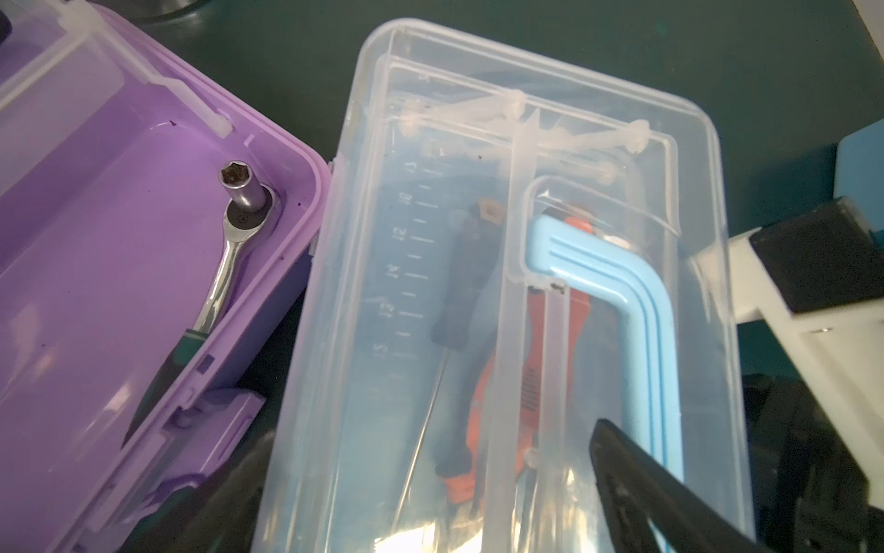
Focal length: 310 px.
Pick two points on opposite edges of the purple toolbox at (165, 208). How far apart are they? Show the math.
Physical span ≈ 18.0 cm
Opposite edges: (165, 49), (165, 498)
Span in the image = 498 - 49 = 449 px
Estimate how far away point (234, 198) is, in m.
0.17
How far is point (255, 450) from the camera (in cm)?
8.0
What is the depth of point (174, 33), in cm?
21.6
